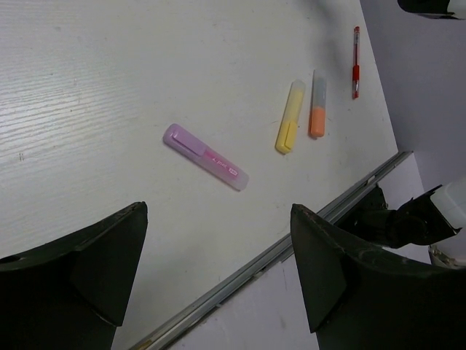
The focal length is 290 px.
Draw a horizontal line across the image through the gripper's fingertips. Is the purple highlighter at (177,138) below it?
No.

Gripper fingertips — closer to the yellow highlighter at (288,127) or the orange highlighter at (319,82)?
Pretty sure it's the yellow highlighter.

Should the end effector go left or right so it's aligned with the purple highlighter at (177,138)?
Confirmed: left.

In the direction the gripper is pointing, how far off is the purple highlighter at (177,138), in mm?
142 mm in the pointing direction.

